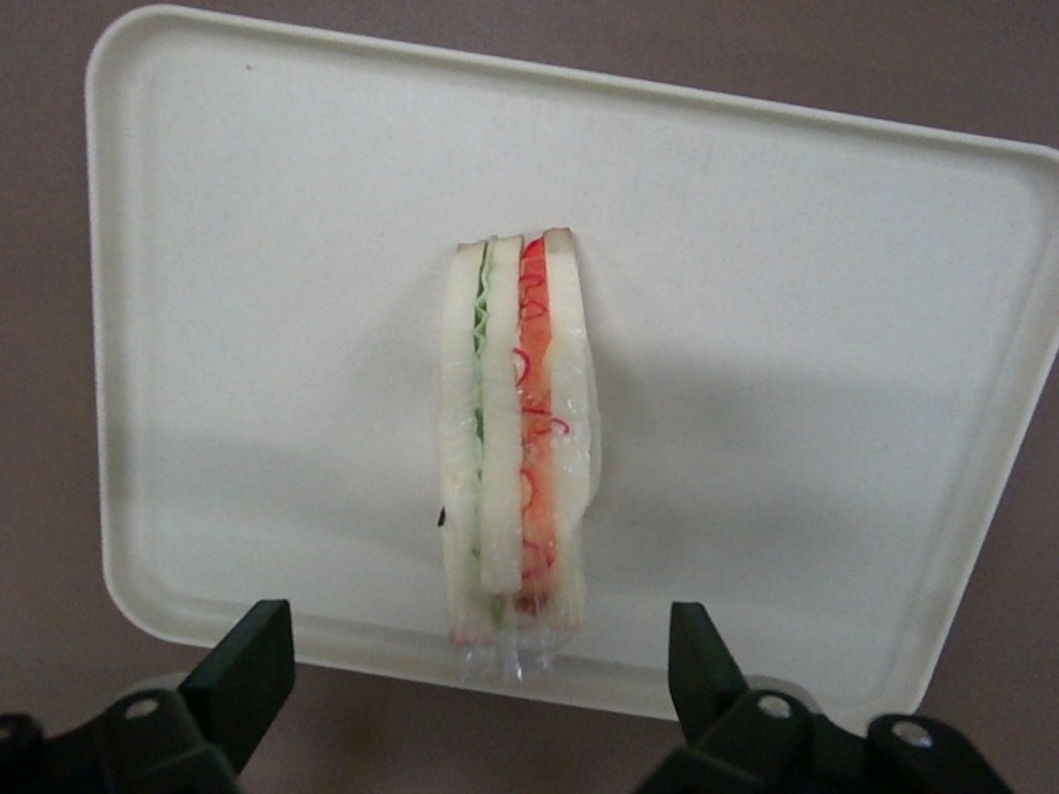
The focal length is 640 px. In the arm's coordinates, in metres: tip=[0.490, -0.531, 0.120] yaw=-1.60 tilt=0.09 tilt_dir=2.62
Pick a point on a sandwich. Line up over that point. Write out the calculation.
Sandwich: pixel (513, 444)
Where the gripper would land: (499, 545)
Offset right in the picture ≈ 0.004 m
Offset up in the picture ≈ 0.029 m
Picture right, in the arm's axes = (cos(yaw), sin(yaw)) = (cos(-1.60), sin(-1.60)) = (-0.029, -1.000)
Picture up, in the arm's axes = (-sin(yaw), cos(yaw)) = (1.000, -0.029)
Move = offset right × picture right + offset up × picture up = 0.004 × (-0.029, -1.000) + 0.029 × (1.000, -0.029) = (0.029, -0.005) m
New position = tip + move = (0.490, -0.531) + (0.029, -0.005) = (0.519, -0.536) m
Distance to move = √(0.029² + (-0.005)²) = 0.029 m
Lined up to begin with (within 0.02 m)? 0.029 ≥ 0.02, so no
